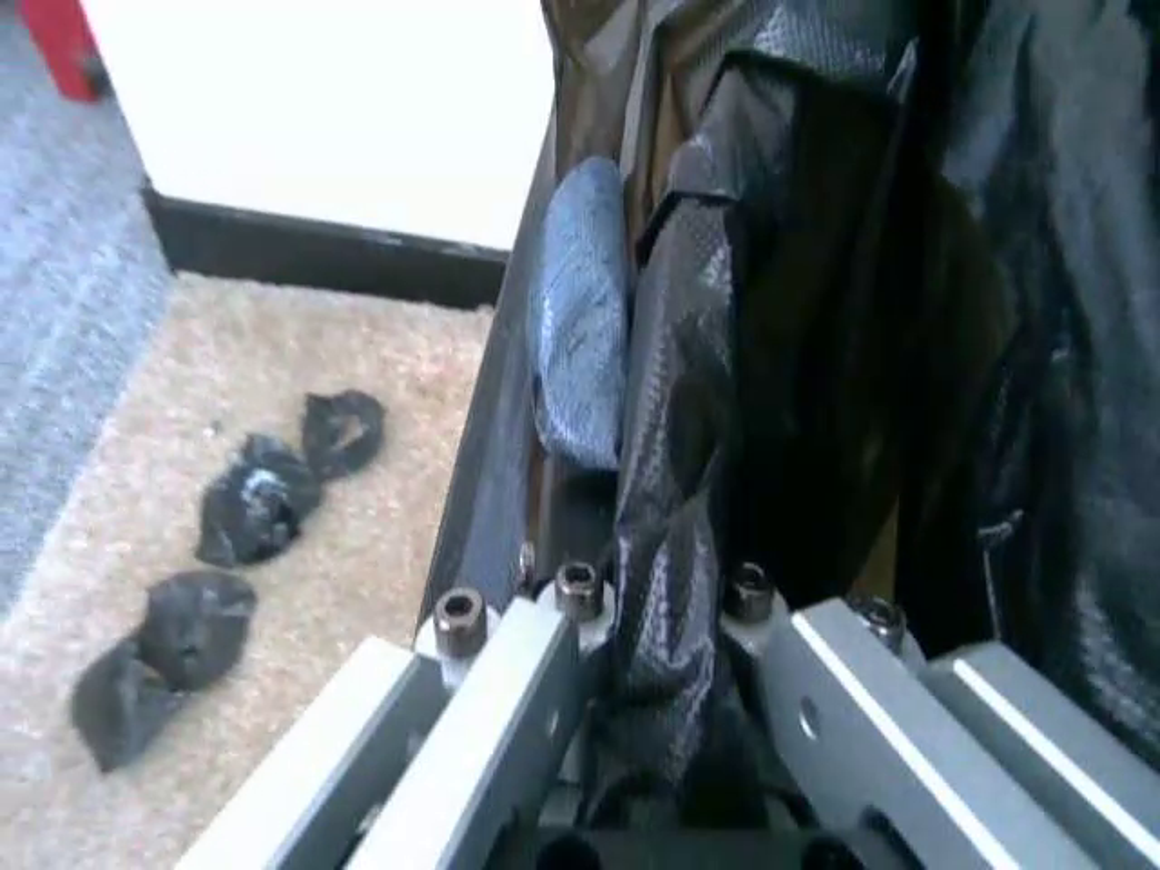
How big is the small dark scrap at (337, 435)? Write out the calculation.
Actual span ~ 5.9 cm
Endpoints: (303, 435), (383, 435)
Apparent span = 383 - 303 = 80 px
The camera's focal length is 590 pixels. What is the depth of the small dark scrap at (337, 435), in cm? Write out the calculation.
Depth = focal length * actual span / apparent span = 590 * 5.9 / 80 = 43.5 cm
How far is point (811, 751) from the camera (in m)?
0.082
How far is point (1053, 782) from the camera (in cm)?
6.7
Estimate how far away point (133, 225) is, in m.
0.526
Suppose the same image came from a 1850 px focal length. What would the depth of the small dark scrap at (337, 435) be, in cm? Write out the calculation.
Depth = focal length * actual span / apparent span = 1850 * 5.9 / 80 = 136.4 cm
